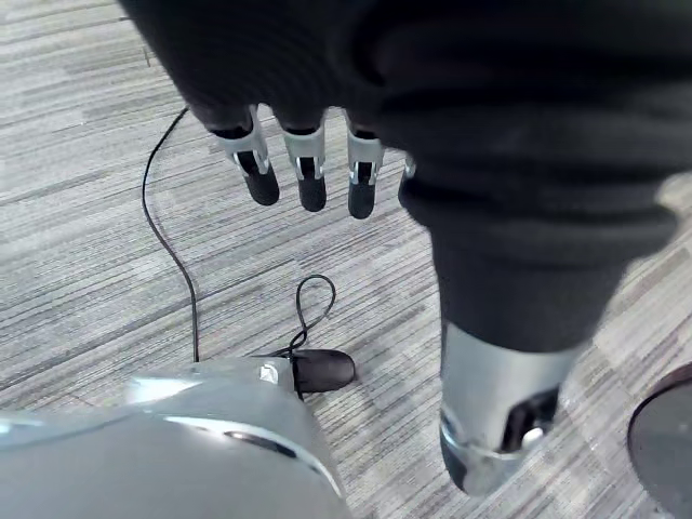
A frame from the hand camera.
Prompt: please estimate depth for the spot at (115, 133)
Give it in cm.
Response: Somewhere near 59.2 centimetres.

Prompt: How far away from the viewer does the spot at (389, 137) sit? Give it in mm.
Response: Depth: 65 millimetres.

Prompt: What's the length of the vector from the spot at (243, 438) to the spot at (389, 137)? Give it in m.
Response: About 0.157 metres apart.

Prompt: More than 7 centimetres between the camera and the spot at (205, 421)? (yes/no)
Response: yes

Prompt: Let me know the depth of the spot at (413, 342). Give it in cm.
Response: Estimated at 58.6 centimetres.

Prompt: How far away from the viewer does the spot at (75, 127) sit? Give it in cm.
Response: I'd say 58.2 centimetres.

